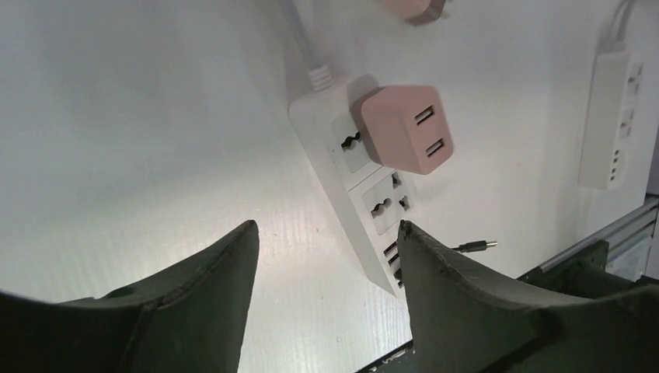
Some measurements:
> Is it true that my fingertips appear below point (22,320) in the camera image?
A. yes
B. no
B
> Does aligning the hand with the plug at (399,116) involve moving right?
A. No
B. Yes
B
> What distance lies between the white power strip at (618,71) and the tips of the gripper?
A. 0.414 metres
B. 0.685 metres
A
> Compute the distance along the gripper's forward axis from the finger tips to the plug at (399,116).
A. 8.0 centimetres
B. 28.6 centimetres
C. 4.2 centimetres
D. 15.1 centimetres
C
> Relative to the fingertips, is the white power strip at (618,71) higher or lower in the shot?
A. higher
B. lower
A
